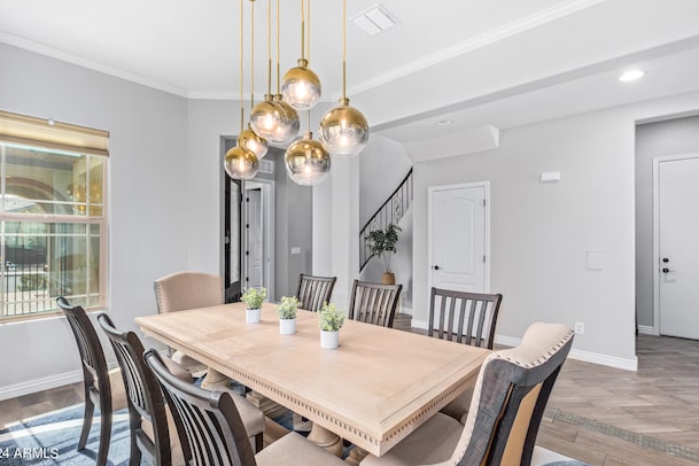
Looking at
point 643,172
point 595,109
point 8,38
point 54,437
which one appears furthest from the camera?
point 643,172

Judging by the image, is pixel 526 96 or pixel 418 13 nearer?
pixel 418 13

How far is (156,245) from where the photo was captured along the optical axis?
3656 mm

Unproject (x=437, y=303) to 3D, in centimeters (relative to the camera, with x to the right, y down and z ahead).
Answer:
(126, 101, 518)

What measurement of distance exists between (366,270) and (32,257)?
4.85 meters

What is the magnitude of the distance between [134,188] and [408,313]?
4.29 m

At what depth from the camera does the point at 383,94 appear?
3.60 meters

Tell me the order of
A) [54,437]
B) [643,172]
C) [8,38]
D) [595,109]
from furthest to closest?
[643,172], [595,109], [8,38], [54,437]

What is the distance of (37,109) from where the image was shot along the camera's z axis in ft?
9.67

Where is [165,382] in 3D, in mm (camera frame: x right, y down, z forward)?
(-498, 406, 973)

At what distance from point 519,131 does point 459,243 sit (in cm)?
153

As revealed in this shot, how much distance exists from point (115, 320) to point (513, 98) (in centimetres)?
425

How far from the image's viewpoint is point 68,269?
10.5 feet

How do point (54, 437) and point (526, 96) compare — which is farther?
point (526, 96)

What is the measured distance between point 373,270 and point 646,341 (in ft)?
12.9

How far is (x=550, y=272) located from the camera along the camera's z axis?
4.05 metres

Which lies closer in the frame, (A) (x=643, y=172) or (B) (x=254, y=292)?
(B) (x=254, y=292)

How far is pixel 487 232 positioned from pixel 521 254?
0.48 metres

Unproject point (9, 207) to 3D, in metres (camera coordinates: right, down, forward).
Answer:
(-2.73, -0.21, 2.86)

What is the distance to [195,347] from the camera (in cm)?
183

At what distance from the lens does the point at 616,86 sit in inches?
121

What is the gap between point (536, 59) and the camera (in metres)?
2.69

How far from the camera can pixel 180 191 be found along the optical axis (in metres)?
3.85
